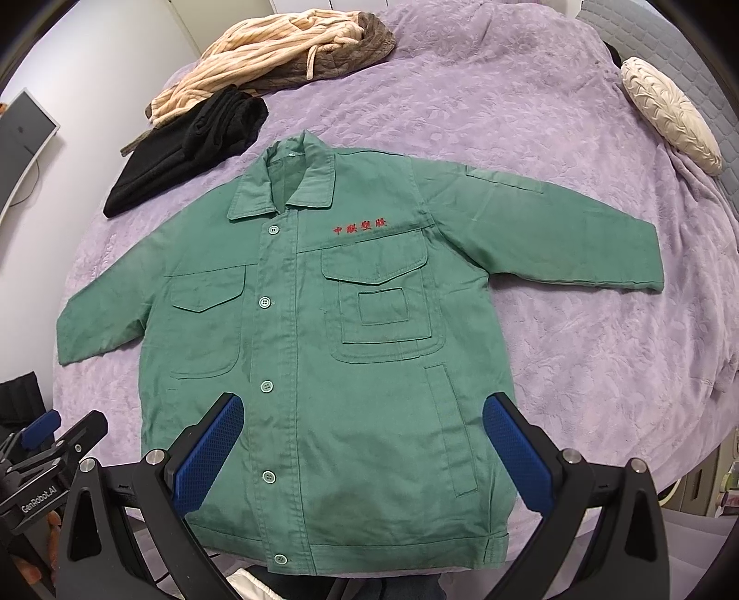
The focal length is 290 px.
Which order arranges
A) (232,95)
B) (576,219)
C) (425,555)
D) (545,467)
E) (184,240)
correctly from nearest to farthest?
(545,467)
(425,555)
(576,219)
(184,240)
(232,95)

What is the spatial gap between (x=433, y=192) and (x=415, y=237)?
80mm

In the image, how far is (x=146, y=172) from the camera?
46.0 centimetres

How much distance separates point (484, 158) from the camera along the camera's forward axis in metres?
0.390

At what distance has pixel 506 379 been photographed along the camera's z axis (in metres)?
0.267

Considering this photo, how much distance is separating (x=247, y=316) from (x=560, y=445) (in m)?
0.411

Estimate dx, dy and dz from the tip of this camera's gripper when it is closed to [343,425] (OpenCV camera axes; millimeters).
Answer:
(-20, 76, 146)

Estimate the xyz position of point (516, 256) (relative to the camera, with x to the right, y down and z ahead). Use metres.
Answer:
(0.190, -0.073, 0.311)

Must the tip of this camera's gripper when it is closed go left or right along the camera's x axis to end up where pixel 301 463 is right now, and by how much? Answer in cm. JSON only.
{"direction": "left", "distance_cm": 6.6}

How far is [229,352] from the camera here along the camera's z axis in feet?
1.095

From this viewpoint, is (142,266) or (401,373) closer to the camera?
(401,373)

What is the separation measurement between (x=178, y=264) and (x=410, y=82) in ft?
2.060

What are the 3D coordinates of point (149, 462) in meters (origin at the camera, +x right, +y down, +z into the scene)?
(-0.069, 0.047, 0.063)

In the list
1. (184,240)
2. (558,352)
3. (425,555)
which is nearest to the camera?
(425,555)

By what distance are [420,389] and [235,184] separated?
434 millimetres

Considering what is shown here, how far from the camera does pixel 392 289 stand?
341 mm

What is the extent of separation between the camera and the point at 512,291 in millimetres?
313

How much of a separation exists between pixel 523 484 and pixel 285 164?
0.503m

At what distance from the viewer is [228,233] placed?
0.400 meters

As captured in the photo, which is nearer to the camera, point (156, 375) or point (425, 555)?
point (425, 555)

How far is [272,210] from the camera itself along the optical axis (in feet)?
1.309

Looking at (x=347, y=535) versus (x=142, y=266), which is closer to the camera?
(x=347, y=535)

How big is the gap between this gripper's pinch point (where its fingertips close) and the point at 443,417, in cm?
17.2

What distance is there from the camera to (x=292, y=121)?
0.484 metres

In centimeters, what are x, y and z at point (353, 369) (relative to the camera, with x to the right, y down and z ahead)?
(-1.1, 5.9, 30.8)

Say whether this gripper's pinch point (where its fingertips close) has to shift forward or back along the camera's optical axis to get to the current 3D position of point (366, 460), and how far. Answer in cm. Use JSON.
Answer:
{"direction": "forward", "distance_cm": 13.2}
